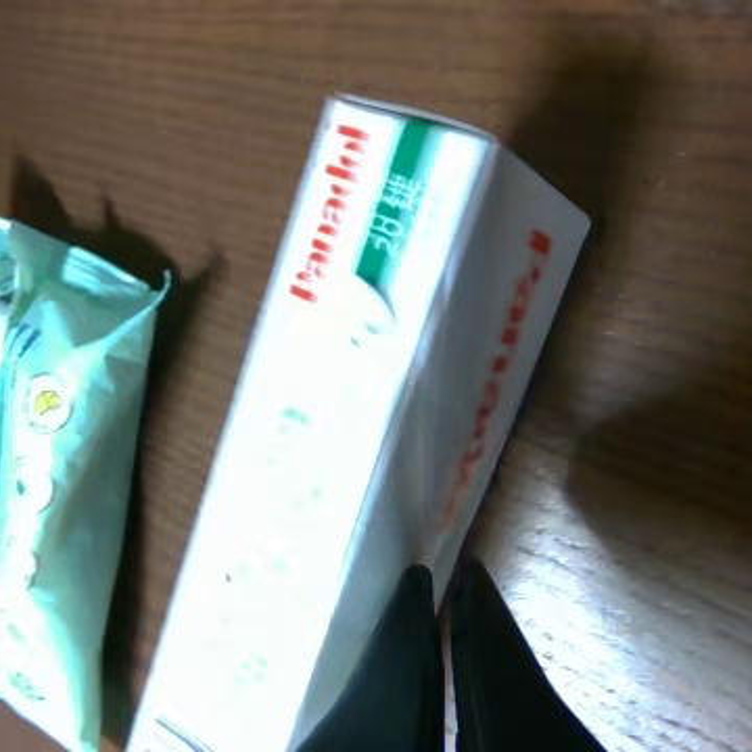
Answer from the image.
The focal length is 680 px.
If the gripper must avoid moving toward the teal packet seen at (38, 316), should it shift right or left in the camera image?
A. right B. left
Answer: A. right
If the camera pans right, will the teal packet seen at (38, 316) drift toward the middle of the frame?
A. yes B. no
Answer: B. no
